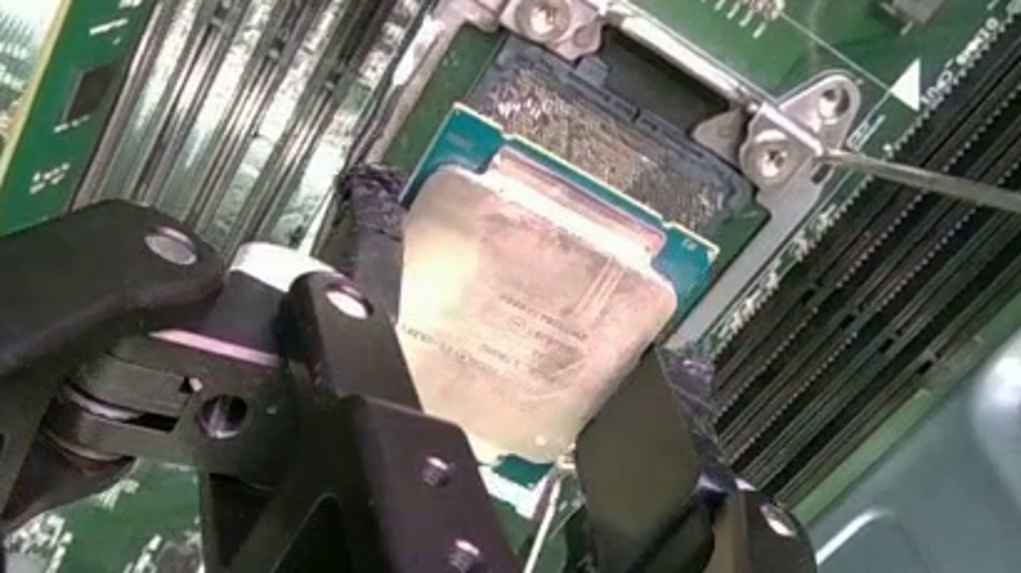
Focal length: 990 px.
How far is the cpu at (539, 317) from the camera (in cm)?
15.3
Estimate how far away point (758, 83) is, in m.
0.17
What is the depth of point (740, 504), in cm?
12.3
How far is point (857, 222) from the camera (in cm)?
17.5
